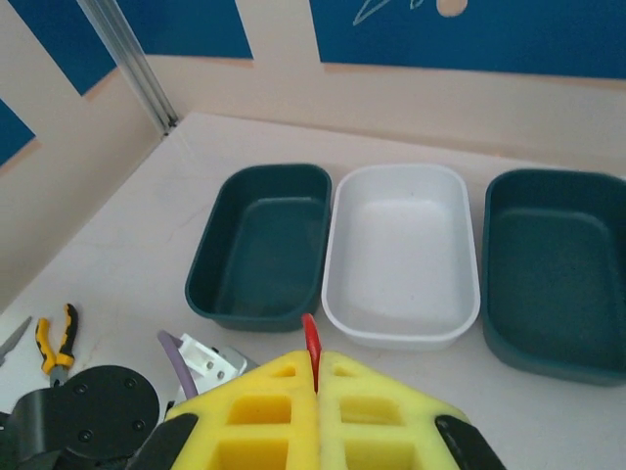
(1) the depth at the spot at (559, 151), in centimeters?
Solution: Roughly 54 centimeters
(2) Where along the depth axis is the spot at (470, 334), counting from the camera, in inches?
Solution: Roughly 17 inches
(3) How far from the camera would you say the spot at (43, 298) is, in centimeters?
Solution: Roughly 58 centimeters
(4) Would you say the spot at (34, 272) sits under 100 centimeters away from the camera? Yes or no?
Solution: Yes
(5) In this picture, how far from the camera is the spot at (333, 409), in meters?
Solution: Roughly 0.07 meters
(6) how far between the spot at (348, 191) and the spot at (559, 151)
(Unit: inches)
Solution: Roughly 12 inches
